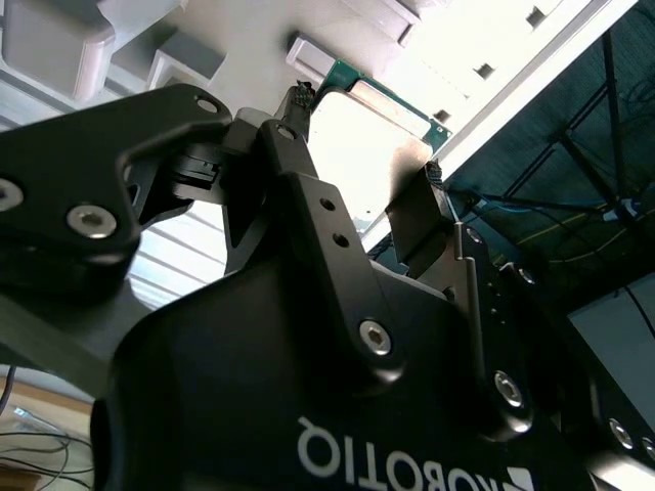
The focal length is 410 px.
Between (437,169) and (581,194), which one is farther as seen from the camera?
(581,194)

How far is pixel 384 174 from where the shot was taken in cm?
16.1

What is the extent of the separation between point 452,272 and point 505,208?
1252 mm

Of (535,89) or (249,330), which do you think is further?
(535,89)

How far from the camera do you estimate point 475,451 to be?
72mm

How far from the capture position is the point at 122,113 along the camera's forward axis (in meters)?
0.089

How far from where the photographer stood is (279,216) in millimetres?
97

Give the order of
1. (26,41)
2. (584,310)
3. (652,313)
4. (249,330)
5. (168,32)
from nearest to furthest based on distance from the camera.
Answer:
(249,330)
(26,41)
(168,32)
(652,313)
(584,310)

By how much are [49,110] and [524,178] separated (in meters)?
1.182

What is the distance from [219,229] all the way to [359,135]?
0.857 ft

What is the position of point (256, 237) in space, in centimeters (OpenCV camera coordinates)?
(-1.8, -0.2, 10.8)

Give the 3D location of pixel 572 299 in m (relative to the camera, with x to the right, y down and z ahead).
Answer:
(0.785, 0.175, 1.277)

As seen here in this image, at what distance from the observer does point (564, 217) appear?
1295mm

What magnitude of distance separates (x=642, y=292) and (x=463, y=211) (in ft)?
1.660

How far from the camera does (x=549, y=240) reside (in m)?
1.369

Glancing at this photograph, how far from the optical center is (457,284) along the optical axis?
0.106 m

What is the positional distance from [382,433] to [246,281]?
1.40 inches

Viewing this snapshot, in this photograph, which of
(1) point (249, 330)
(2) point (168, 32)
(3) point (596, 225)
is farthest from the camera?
(3) point (596, 225)

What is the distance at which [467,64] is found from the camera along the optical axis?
0.271 metres

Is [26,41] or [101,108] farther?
[26,41]

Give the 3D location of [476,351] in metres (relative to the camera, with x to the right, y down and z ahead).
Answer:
(0.031, 0.022, 0.083)

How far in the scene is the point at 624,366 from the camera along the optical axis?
1.025 meters

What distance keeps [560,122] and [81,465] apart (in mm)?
1646
